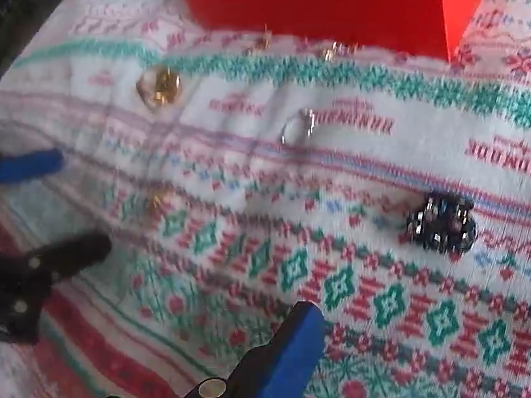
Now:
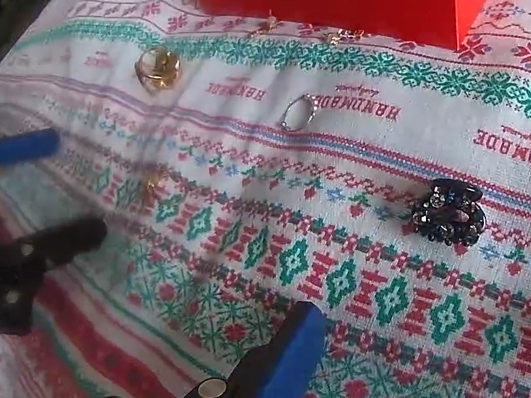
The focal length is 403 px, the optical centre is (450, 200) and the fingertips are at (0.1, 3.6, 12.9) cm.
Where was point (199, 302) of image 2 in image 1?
[208, 313]
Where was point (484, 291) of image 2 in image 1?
[477, 296]
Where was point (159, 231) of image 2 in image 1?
[167, 247]
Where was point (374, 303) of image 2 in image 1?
[373, 306]
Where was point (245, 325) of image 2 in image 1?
[247, 331]
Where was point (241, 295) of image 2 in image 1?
[245, 304]
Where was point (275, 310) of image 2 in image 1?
[276, 316]
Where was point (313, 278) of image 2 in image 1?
[312, 283]
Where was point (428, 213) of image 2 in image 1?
[423, 223]
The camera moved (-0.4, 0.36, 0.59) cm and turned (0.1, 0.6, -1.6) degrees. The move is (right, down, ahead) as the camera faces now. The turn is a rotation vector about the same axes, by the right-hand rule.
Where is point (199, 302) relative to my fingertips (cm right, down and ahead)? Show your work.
Match in image 1: (208, 313)
Lens distortion: too large to triangulate
Depth ≈ 11.8 cm
Right of the camera ≈ -8.8 cm
Down from the camera ≈ 3.6 cm
From the fingertips = (right, down, depth) - fingertips = (-8.8, 3.6, 11.8) - (0.1, 3.6, 12.9) = (-8.9, 0.0, -1.1) cm
Between the fingers? no
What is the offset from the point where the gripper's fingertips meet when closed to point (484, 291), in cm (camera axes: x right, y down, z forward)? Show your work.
Match in image 1: (477, 296)
Lens distortion: small
Corrected for the turn = (477, 296) rotated by (-0.1, -0.6, 1.6) degrees = (470, 297)
Shift in x = 470 - 484 = -14 px
Pixels from centre = 470 - 450 = 20 px
Depth = (focal length · move right - pixels from centre · move ahead) / shift = (403 · (-0.4) - 20 · 0.59) / (-14) = (-161.2 - 11.8) / (-14) = -173 / (-14) = 12.4 cm
Right of the camera = (x - centre x) · depth / focal length = (484 - 450) · 12.4 / 403 = 1.0 cm
Down from the camera = (y - centre y) · depth / focal length = (291 - 200) · 12.4 / 403 = 2.8 cm
From the fingertips = (right, down, depth) - fingertips = (1.0, 2.8, 12.4) - (0.1, 3.6, 12.9) = (0.9, -0.8, -0.5) cm
Between the fingers? yes
